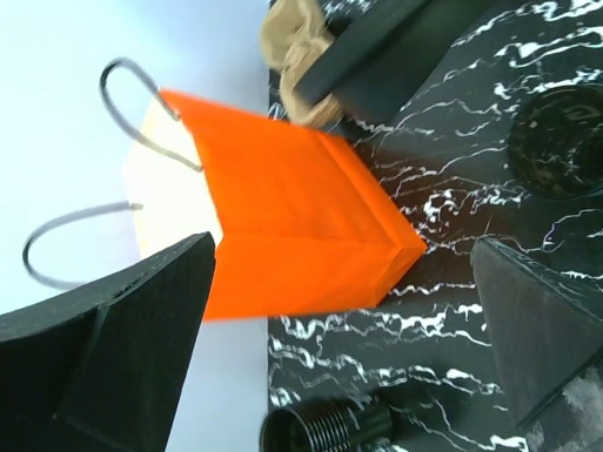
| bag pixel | <288, 221> |
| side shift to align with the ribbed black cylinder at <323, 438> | Left by 23mm. |
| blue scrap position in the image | Not in this picture. |
